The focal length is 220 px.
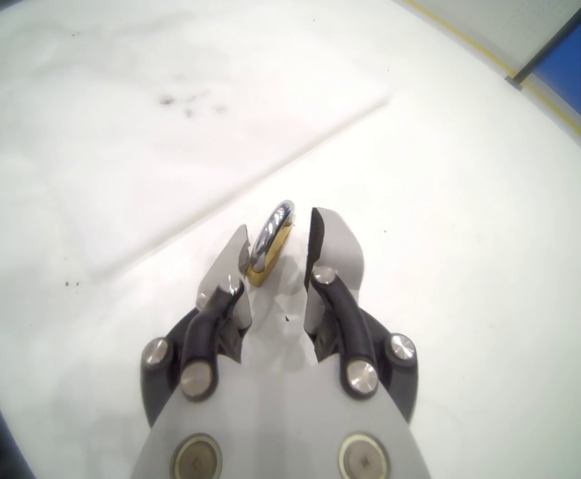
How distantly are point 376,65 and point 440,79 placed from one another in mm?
83

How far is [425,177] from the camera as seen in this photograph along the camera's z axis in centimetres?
19.9

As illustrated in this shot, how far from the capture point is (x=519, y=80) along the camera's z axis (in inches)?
10.53

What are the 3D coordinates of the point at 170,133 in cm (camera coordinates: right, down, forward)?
(-10.0, -8.1, 18.2)

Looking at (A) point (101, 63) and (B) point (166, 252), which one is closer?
(B) point (166, 252)

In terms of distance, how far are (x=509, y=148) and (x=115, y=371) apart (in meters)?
0.404

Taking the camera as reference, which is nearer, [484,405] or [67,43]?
[484,405]

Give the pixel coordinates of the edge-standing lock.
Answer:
(268, 246)

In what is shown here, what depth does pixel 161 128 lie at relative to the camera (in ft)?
0.600

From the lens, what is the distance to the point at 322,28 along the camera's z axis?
263 mm

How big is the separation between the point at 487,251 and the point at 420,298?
81mm

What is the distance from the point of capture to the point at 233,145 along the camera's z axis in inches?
7.32

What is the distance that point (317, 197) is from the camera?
179 millimetres

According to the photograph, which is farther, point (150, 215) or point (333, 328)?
point (150, 215)

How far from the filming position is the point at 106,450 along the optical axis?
108 mm

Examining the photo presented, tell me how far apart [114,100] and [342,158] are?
0.701ft

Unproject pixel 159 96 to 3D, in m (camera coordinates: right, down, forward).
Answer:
(-0.119, -0.121, 0.194)

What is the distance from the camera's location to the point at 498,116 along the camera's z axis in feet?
0.793
